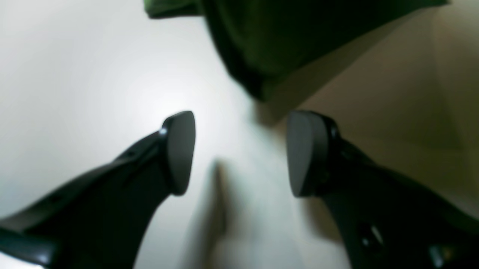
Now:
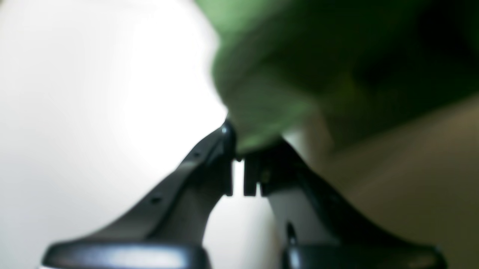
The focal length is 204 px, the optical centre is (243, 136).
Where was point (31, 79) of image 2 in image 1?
out of view
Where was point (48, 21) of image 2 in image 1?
out of view
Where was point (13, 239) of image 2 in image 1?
out of view
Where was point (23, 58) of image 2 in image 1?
out of view
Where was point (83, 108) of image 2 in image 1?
out of view
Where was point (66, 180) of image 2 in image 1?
out of view
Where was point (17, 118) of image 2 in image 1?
out of view
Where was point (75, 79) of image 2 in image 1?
out of view
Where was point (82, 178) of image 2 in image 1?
out of view
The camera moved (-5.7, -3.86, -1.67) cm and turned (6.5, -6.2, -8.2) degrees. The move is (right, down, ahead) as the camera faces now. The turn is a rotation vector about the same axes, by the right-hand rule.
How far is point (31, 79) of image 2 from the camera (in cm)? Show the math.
Same point in image 1: out of view, so can't triangulate
Depth ~ 24.6 cm
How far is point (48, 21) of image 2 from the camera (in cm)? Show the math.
Same point in image 1: out of view, so can't triangulate
Depth ~ 29.9 cm
